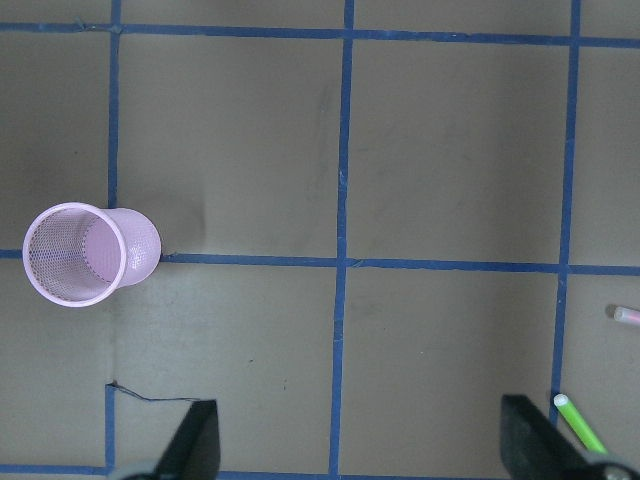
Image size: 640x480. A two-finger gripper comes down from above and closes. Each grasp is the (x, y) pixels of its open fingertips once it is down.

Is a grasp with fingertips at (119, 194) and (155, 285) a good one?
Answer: No

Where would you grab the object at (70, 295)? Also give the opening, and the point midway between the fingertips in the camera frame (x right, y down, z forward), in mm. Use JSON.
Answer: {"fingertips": [[108, 196], [134, 291]], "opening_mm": 90, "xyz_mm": [-188, 7, 426]}

